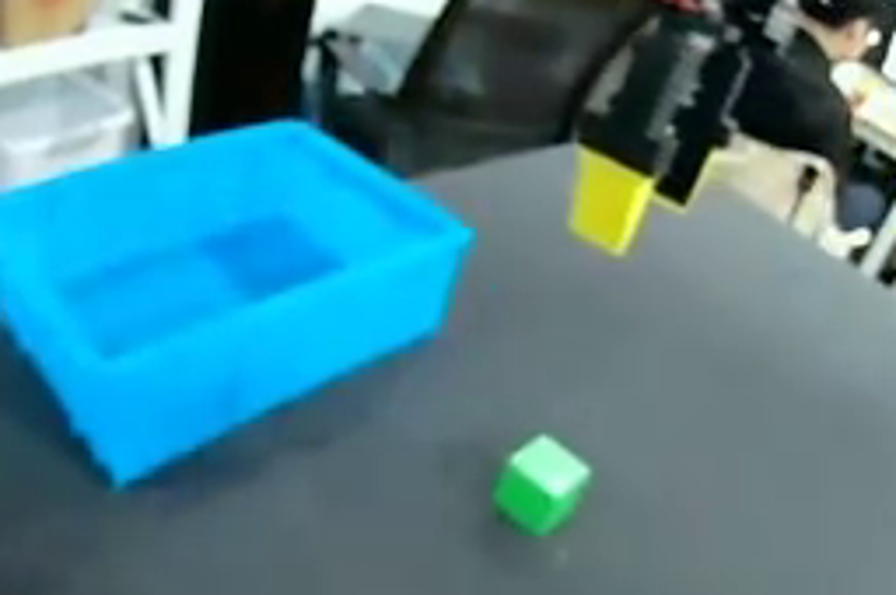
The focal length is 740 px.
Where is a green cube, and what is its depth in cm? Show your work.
Location: (540, 484)
Opposite edges: (510, 517), (571, 455)
Apparent size = sqrt((571 - 510)**2 + (517 - 455)**2) = 87 px
Actual size ~ 4.1 cm
Distance from the camera = focal length * actual size / apparent size = 740 * 4.1 / 87 = 34.9 cm
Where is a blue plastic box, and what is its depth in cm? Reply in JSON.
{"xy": [183, 288], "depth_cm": 39.9}
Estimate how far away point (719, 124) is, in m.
0.307
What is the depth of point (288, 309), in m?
0.314
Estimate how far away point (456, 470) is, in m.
0.366
